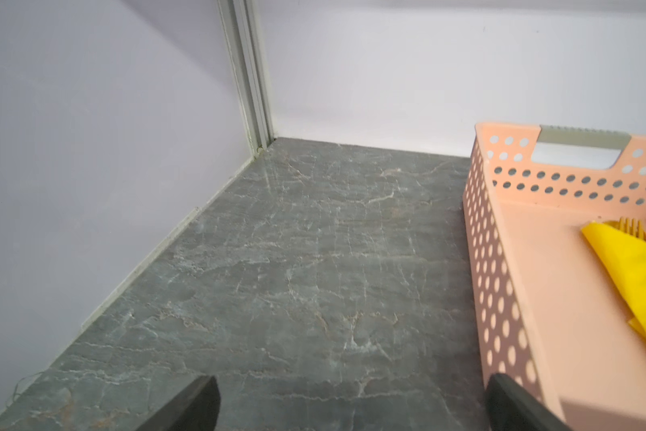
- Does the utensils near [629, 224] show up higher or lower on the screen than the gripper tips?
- higher
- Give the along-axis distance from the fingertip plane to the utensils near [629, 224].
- 174 millimeters
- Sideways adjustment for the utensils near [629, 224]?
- right: 276 millimeters
